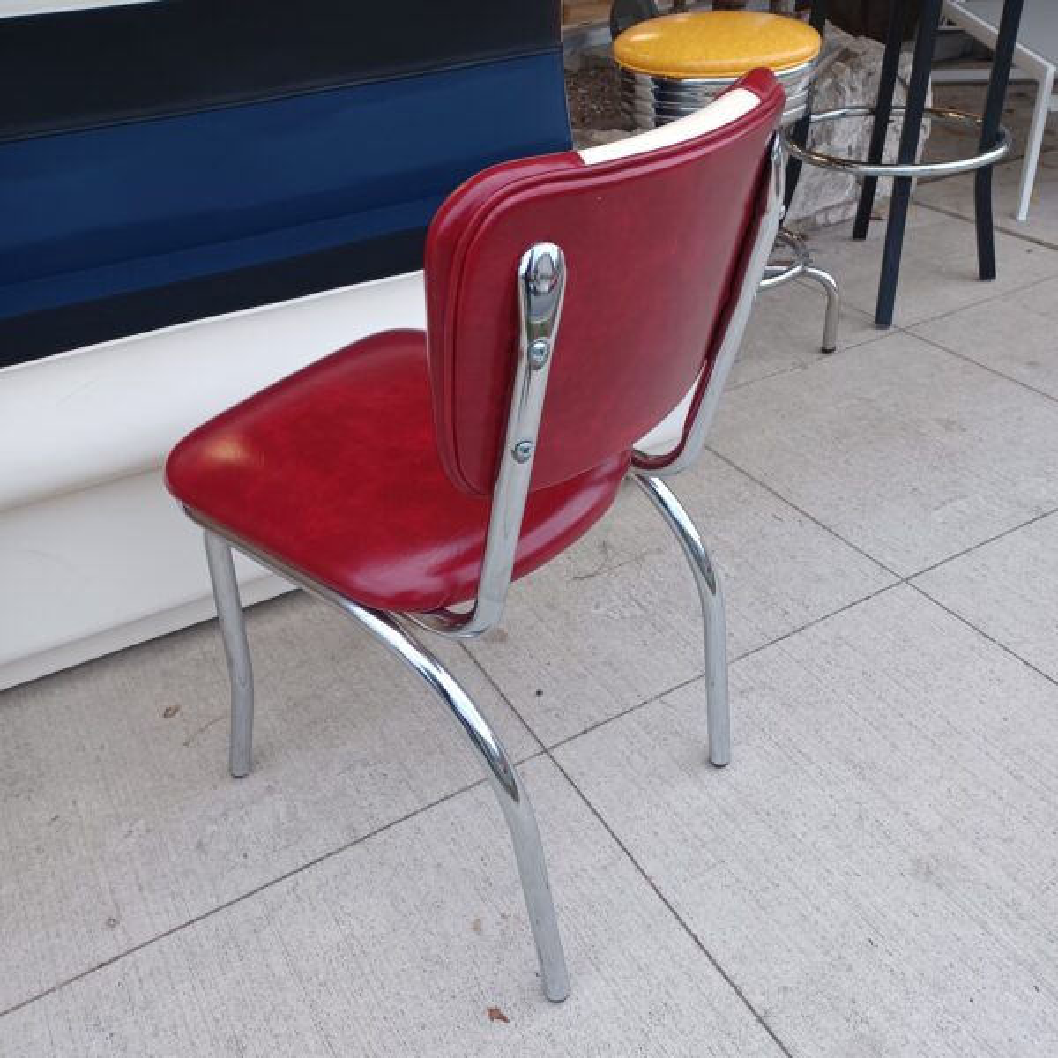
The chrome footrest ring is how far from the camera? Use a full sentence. The chrome footrest ring is at a depth of 3.04 m.
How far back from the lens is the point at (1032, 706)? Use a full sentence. The point at (1032, 706) appears at a camera distance of 2.19 m.
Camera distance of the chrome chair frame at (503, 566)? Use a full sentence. From the viewpoint of this photo, the chrome chair frame at (503, 566) is 1.55 m away.
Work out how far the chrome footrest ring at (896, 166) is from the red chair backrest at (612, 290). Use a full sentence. The Euclidean distance from the chrome footrest ring at (896, 166) to the red chair backrest at (612, 290) measures 1.80 m.
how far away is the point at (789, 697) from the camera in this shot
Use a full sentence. Seen from the camera, the point at (789, 697) lies at a depth of 2.23 m.
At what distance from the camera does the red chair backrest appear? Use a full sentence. The z-distance from the camera to the red chair backrest is 1.42 m.
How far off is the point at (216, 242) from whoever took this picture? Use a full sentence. The z-distance from the camera to the point at (216, 242) is 2.21 m.
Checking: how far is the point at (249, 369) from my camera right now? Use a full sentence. The z-distance from the camera to the point at (249, 369) is 2.16 m.
